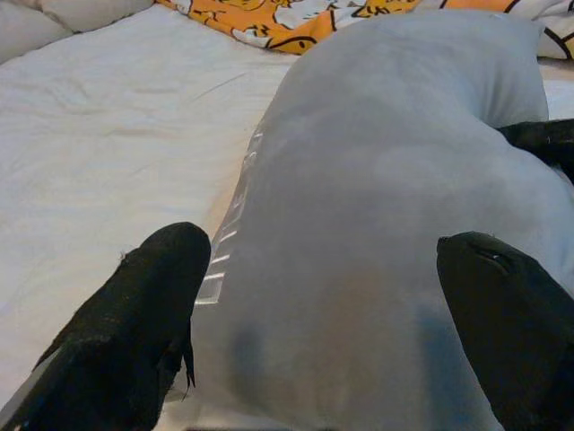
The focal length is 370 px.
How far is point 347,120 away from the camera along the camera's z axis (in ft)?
0.68

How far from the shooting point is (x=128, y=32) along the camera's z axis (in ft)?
2.73

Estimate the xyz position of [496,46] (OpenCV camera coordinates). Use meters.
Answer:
(0.155, -0.128, 0.271)

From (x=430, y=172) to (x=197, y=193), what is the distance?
29.8cm

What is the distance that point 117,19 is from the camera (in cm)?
90.3

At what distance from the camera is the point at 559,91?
451mm

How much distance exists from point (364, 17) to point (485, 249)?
610mm

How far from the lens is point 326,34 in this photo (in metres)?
0.60

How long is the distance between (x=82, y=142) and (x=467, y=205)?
53.4 cm

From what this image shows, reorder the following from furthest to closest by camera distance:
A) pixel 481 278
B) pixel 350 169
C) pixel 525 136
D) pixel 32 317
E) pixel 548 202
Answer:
pixel 32 317
pixel 525 136
pixel 350 169
pixel 548 202
pixel 481 278

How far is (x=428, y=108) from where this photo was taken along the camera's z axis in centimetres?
20.3

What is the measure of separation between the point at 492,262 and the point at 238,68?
2.044ft

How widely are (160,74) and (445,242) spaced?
0.67 m

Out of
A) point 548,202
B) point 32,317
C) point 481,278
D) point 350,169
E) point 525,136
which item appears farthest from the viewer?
point 32,317

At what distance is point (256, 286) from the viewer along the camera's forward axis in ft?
0.56

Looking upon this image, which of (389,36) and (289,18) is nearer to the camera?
(389,36)

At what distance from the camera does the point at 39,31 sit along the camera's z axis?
84.0 cm

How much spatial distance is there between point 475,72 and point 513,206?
153 millimetres

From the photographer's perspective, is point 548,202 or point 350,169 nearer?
point 548,202

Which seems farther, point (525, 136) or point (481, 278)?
point (525, 136)

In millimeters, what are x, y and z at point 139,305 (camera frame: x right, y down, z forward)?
(-27, 16, 66)

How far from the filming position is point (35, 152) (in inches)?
20.47

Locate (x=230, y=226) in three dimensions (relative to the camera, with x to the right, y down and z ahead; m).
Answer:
(-0.035, 0.005, 0.214)
